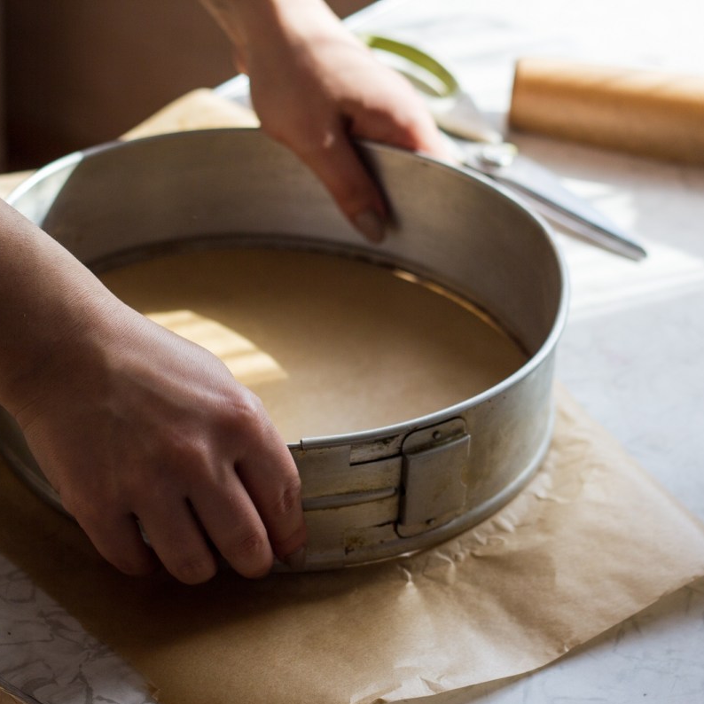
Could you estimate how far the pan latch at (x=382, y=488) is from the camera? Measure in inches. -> around 21.1 inches
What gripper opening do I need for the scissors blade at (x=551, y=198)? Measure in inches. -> around 0.7 inches
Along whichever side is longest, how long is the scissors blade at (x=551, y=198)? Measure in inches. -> around 4.0 inches
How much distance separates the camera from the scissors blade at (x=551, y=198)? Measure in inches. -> around 29.2 inches
